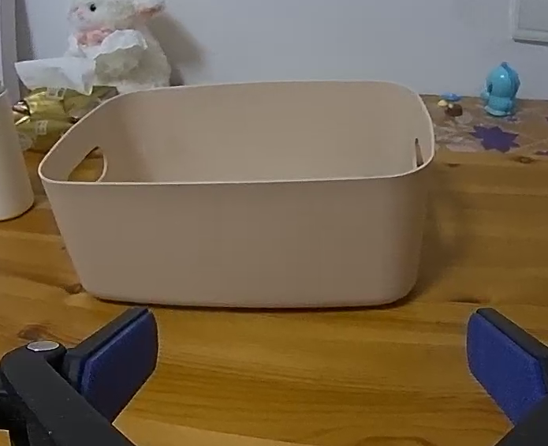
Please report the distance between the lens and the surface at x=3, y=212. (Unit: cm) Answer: roughly 59.0 centimeters
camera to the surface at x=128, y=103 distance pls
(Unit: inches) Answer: roughly 21.7 inches
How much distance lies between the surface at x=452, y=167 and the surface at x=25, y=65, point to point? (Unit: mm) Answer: roughly 565 millimeters
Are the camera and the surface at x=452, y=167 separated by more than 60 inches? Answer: no
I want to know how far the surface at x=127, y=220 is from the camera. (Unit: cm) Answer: roughly 39.7 centimeters
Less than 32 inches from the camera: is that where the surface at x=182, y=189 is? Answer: yes
